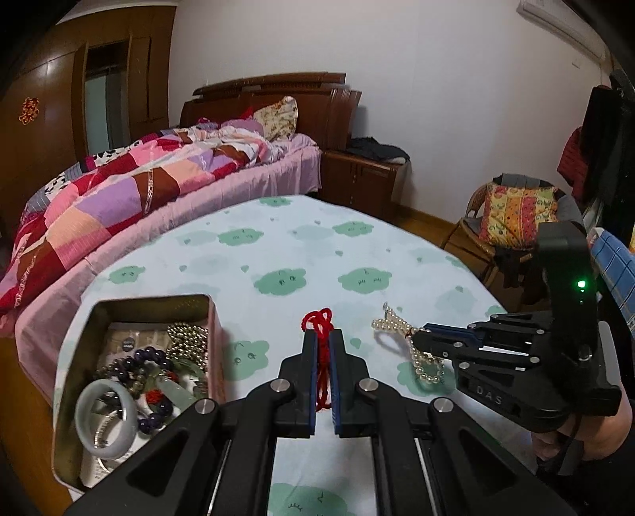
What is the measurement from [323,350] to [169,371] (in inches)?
5.77

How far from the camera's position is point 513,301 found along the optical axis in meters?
0.792

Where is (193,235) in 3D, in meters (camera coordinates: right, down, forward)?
(-0.207, -0.063, 0.357)

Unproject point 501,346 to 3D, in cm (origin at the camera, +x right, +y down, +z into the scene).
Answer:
(14.9, 6.0, 15.3)

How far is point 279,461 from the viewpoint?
144mm

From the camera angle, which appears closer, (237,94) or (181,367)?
(181,367)

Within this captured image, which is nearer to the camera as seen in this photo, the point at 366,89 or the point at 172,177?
the point at 172,177

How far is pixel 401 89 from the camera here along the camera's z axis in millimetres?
1315

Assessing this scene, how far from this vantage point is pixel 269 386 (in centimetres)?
7.7

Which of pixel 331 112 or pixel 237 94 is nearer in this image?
pixel 331 112

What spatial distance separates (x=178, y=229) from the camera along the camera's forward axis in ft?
1.211

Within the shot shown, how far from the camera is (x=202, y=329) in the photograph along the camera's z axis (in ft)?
0.734

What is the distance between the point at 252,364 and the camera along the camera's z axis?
21.2 cm

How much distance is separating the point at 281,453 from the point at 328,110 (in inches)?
72.11

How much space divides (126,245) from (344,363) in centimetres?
84.2

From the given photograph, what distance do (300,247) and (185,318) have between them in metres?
0.192

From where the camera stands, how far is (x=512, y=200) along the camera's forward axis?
84.2cm
